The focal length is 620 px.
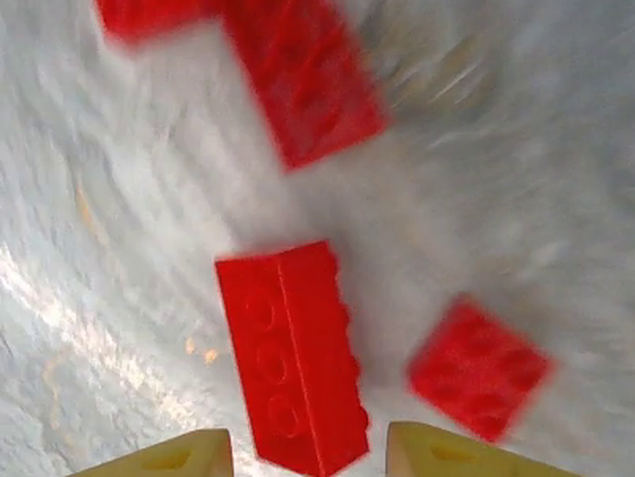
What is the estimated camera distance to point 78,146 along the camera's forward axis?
20.3cm

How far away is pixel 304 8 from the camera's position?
17.5 cm

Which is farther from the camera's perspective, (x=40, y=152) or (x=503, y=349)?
(x=40, y=152)

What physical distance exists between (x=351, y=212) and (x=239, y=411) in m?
0.08

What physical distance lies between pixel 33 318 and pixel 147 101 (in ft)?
0.27

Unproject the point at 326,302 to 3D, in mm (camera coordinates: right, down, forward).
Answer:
(2, 18, 175)

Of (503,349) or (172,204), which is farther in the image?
(172,204)

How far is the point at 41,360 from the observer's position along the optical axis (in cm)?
21.0

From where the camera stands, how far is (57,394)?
0.21 metres

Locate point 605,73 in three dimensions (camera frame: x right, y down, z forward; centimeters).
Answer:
(8.9, -5.1, 19.0)

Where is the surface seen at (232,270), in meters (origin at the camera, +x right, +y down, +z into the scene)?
(-0.024, 0.009, 0.178)

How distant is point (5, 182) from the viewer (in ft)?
0.67

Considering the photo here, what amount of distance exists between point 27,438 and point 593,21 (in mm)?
231

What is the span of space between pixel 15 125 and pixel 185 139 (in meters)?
0.06

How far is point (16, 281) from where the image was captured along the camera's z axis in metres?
0.21

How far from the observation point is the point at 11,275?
0.21 m

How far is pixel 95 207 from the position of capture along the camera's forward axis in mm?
204

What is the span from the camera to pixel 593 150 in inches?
7.57

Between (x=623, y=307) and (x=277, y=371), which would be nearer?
(x=277, y=371)

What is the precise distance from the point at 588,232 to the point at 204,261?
123mm

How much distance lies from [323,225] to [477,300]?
55 mm
